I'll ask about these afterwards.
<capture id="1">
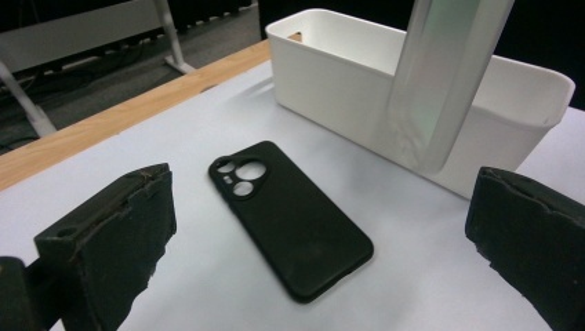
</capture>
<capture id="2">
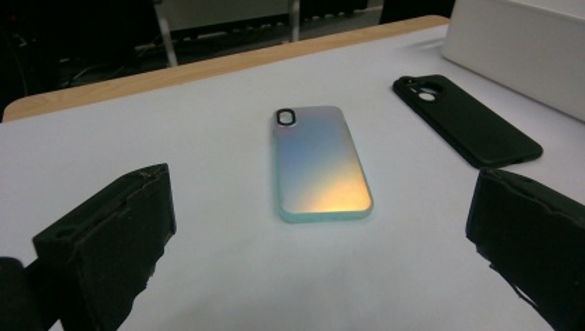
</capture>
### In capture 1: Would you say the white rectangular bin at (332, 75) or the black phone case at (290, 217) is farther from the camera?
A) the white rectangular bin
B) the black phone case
A)

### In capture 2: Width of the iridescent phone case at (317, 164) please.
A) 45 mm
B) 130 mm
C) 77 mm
C)

